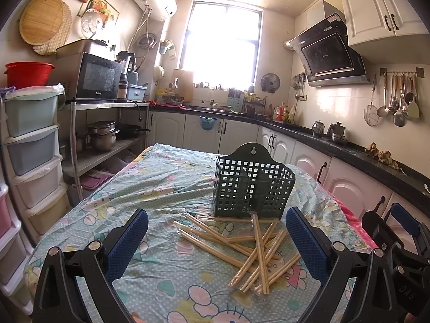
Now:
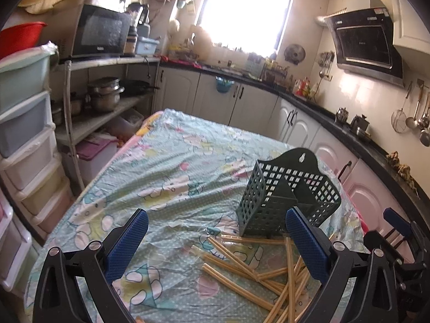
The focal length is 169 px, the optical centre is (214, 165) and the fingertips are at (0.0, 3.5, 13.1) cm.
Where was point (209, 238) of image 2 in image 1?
[188, 216]
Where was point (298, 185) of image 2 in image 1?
[258, 175]
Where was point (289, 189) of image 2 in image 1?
[249, 178]
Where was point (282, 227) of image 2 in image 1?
[248, 207]
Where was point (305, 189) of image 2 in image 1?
[266, 178]
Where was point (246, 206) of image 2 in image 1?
[215, 193]
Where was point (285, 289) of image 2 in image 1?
[254, 251]
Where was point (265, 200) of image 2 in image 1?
[228, 185]
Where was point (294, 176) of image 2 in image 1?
[251, 167]
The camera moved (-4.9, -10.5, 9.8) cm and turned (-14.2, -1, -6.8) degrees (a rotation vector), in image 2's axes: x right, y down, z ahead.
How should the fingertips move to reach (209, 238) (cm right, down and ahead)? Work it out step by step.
In image 1: (188, 216)
Lens distortion: small
Without the rotation = (188, 216) rotated by (14.2, 1, 6.8) degrees = (189, 170)
Disparity in y = 170 − 238 = -68 px
Pixels from centre = 170 − 165 = 5 px
Depth = (focal length × move down − pixels from centre × move ahead) / disparity = (169 × (-10.5) − 5 × 9.8) / (-68) = (-1774.5 − 49) / (-68) = -1823.5 / (-68) = 26.8 cm
Right of the camera ≈ -0.8 cm
Down from the camera ≈ 12.4 cm
Offset = (right, down, depth) − fingertips = (-0.8, 12.4, 26.8) − (0.0, 3.5, 13.1) = (-0.8, 8.9, 13.7) cm
Between the fingers? no
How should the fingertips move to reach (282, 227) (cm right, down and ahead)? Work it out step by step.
In image 1: (248, 207)
Lens distortion: too large to triangulate
Depth by eye ≈ 28.0 cm
Right of the camera ≈ 12.7 cm
Down from the camera ≈ 11.6 cm
Offset = (right, down, depth) − fingertips = (12.7, 11.6, 28.0) − (0.0, 3.5, 13.1) = (12.7, 8.1, 14.9) cm
Between the fingers? no
